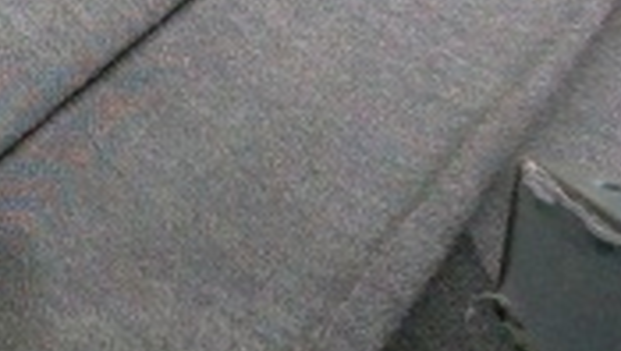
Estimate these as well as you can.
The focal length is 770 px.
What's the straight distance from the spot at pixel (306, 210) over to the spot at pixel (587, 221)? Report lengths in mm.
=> I'd say 44 mm.
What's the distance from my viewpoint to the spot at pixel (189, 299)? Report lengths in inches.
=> Close to 4 in.
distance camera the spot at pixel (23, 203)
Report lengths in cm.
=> Estimated at 11 cm.
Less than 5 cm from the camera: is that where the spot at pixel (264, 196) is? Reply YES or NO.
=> NO.
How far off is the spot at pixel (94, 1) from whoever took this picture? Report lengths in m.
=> Around 0.13 m.
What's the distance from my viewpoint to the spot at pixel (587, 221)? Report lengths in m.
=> I'd estimate 0.08 m.
